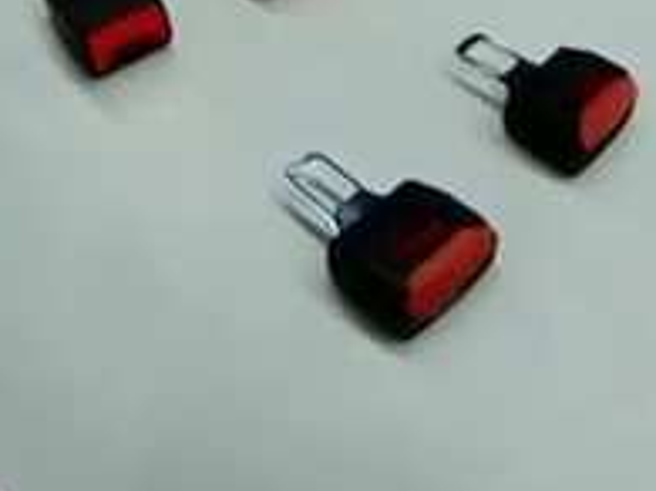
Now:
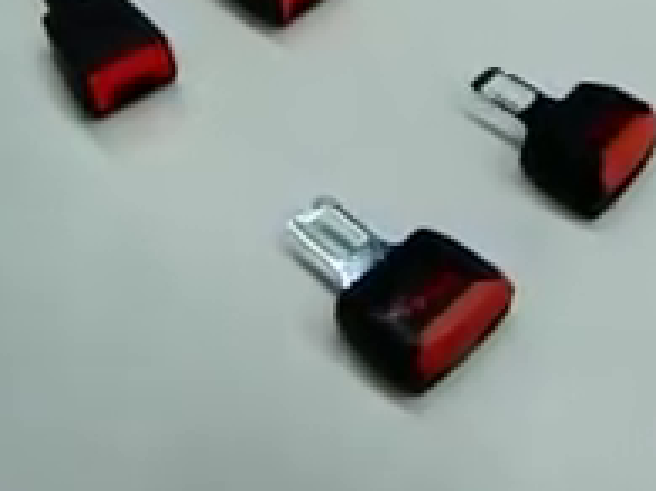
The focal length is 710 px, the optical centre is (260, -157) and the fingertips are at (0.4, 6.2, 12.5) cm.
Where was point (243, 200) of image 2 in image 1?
[238, 156]
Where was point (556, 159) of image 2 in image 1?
[537, 120]
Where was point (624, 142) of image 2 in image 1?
[602, 105]
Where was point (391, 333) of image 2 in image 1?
[380, 278]
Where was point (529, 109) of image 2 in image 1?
[511, 73]
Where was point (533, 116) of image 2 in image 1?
[514, 79]
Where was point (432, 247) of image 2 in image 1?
[419, 197]
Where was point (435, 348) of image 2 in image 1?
[423, 291]
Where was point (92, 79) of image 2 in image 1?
[91, 40]
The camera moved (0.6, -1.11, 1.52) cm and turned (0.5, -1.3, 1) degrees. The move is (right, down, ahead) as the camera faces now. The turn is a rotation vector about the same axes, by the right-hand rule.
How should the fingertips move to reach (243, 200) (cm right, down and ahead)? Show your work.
Match in image 1: (238, 156)
Lens distortion: too large to triangulate
Depth by eye ≈ 27.3 cm
Right of the camera ≈ -0.7 cm
Down from the camera ≈ 15.1 cm
From the fingertips = (right, down, depth) - fingertips = (-0.7, 15.1, 27.3) - (0.4, 6.2, 12.5) = (-1.1, 8.9, 14.8) cm
Would closing now pinch that exact spot? no
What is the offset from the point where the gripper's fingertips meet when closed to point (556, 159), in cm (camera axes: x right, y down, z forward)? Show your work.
Match in image 1: (537, 120)
Lens distortion: too large to triangulate
Depth by eye ≈ 24.3 cm
Right of the camera ≈ 11.7 cm
Down from the camera ≈ 12.5 cm
From the fingertips = (right, down, depth) - fingertips = (11.7, 12.5, 24.3) - (0.4, 6.2, 12.5) = (11.3, 6.3, 11.8) cm
Would closing now pinch that exact spot? no
